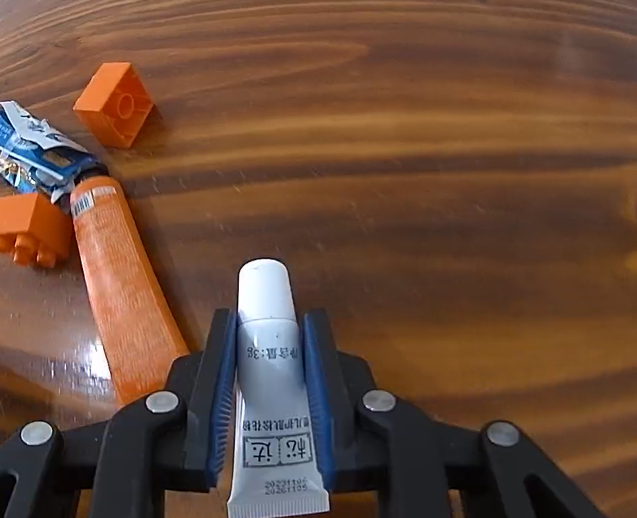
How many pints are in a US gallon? 8 pints
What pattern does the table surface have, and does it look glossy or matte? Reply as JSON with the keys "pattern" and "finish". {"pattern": "wood grain", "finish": "glossy"}
Find the difference in distance from the camera, point 38,289 versus the white tube near 272,390. (Unit: cm) Return JSON. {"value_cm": 5.7}
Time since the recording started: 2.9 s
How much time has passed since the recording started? 2.9 seconds
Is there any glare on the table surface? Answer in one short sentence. Yes, there is a bright patch of glare on the left side of the table.
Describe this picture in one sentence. A black gripper with blue pads is around a small white tube on a brown wooden table, with an orange tube, orange toy blocks and a crumpled blue and white wrapper to the left.
